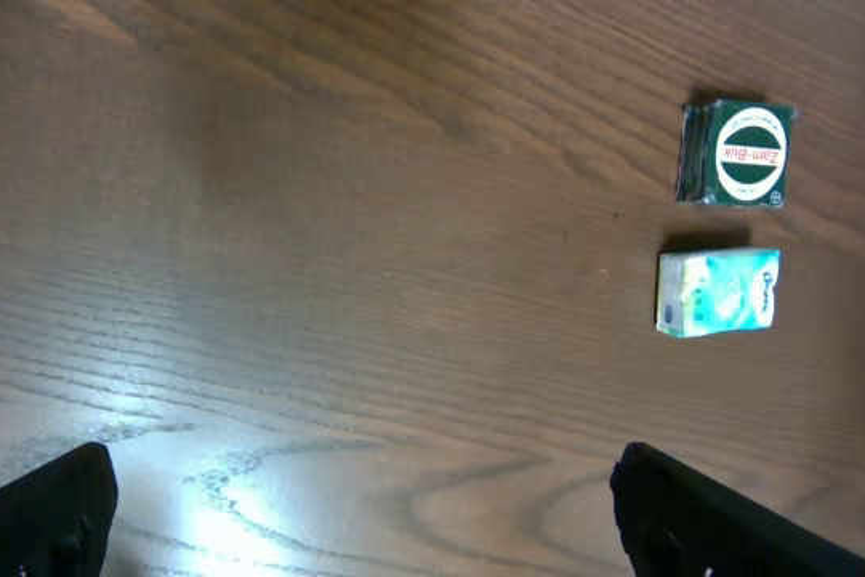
hmm, the green tissue pack seen at (716,282)... left of my hand or right?
Answer:
From what I can see, right.
How far must I push the gripper forward so the fingertips line up with the green tissue pack seen at (716,282)?
Answer:
22.5 cm forward.
